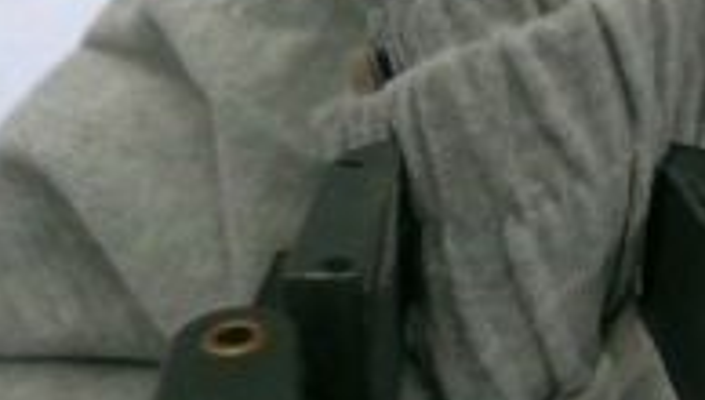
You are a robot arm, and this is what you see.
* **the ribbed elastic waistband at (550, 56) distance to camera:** 8.8 cm
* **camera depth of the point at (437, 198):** 9.5 cm
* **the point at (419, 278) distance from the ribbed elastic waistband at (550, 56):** 3.1 cm
